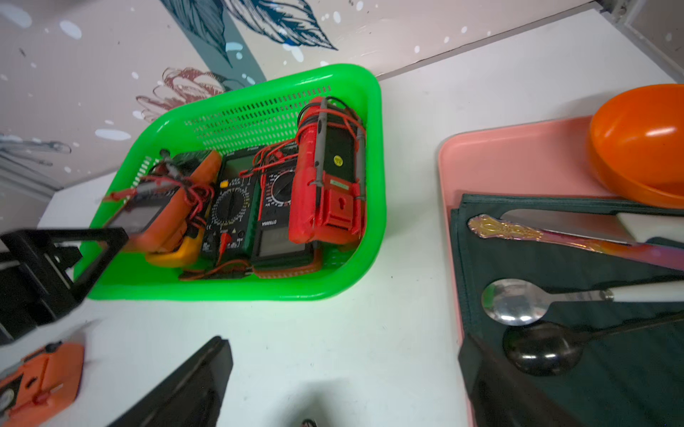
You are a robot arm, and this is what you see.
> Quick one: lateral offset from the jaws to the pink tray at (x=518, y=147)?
8.3 inches right.
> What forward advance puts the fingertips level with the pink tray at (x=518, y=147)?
Roughly 9.1 inches.
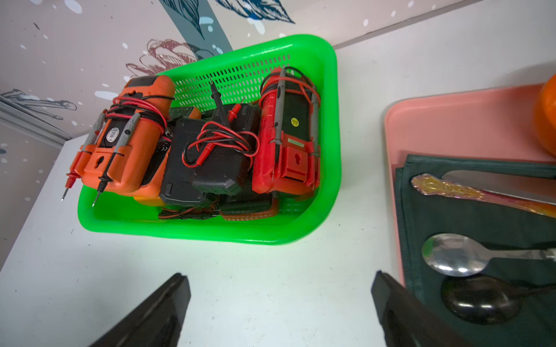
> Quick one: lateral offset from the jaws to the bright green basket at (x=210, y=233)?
2.8 inches left.
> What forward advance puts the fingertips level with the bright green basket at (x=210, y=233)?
Roughly 3.4 inches.
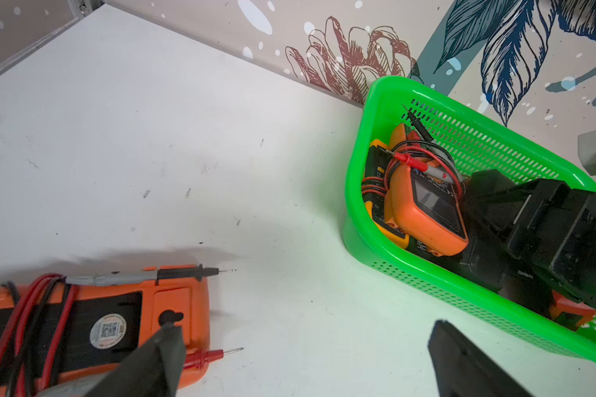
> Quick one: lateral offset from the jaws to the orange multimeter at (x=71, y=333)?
6.0 inches left.
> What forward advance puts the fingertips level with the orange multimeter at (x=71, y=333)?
Roughly 1.9 inches.
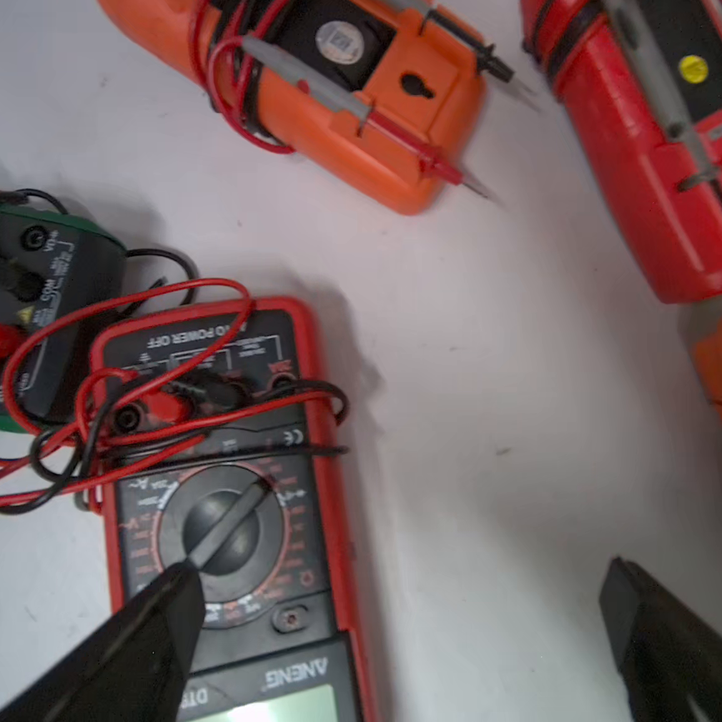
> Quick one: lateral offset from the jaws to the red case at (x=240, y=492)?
2.3 inches left.
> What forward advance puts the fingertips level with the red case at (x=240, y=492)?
Roughly 2.0 inches.
